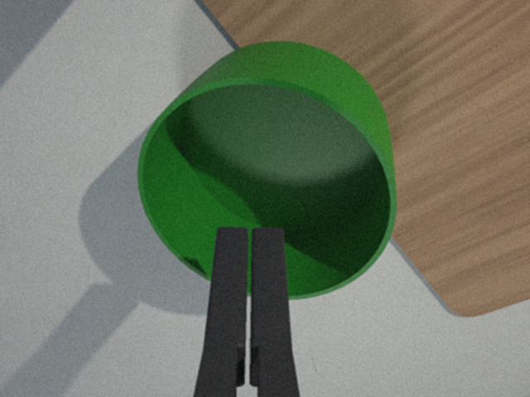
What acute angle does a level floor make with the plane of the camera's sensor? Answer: About 35°.
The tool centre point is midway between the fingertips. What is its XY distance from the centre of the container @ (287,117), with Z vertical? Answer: About 0.4 cm.
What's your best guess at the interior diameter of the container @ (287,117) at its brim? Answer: About 8.7 cm.
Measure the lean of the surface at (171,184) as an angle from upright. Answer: About 1°.
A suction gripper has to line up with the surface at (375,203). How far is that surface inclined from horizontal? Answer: About 88°.
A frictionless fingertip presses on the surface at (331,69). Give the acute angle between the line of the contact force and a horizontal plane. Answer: About 1°.
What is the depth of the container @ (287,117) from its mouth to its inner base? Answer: About 4.2 cm.
